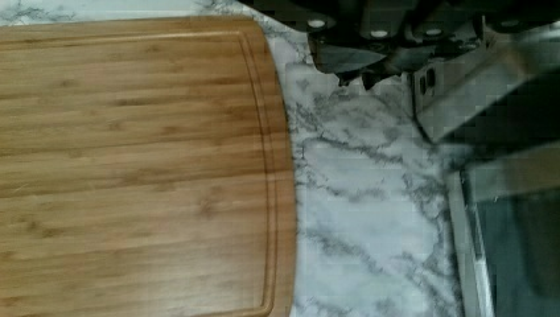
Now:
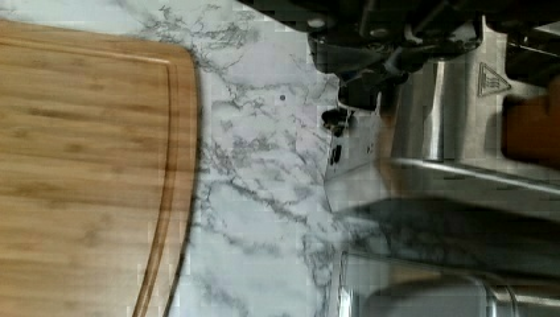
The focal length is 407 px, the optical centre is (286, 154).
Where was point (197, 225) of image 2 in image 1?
[299, 183]
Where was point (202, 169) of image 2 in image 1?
[291, 130]
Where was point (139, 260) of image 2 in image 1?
[258, 224]
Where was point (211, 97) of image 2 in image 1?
[282, 60]
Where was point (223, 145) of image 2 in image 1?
[305, 104]
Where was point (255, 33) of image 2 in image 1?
out of view
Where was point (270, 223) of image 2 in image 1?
[368, 169]
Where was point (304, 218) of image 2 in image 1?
[399, 158]
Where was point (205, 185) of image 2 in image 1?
[297, 145]
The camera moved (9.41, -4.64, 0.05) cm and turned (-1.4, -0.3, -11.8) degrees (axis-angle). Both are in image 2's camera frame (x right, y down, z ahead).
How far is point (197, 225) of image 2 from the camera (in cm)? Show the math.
Same point in image 1: (299, 183)
Lens distortion: small
Without the rotation = (299, 183) rotated by (1.4, 0.3, 11.8) degrees = (296, 175)
Parallax in x = 296 - 197 = 99 px
Pixels from centre = 296 - 286 = 10 px
Depth = (focal length · move right - pixels from centre · move ahead) / parallax = (407 · 9.41 - 10 · 0.05) / 99 = (3829.87 - 0.5) / 99 = 3829.37 / 99 = 38.7 cm
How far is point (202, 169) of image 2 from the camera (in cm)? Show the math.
Same point in image 1: (291, 130)
Lens distortion: small
Without the rotation = (291, 130) rotated by (1.4, 0.3, 11.8) degrees = (299, 122)
Parallax in x = 299 - 202 = 97 px
Pixels from centre = 299 - 286 = 13 px
Depth = (focal length · move right - pixels from centre · move ahead) / parallax = (407 · 9.41 - 13 · 0.05) / 97 = (3829.87 - 0.65) / 97 = 3829.22 / 97 = 39.5 cm
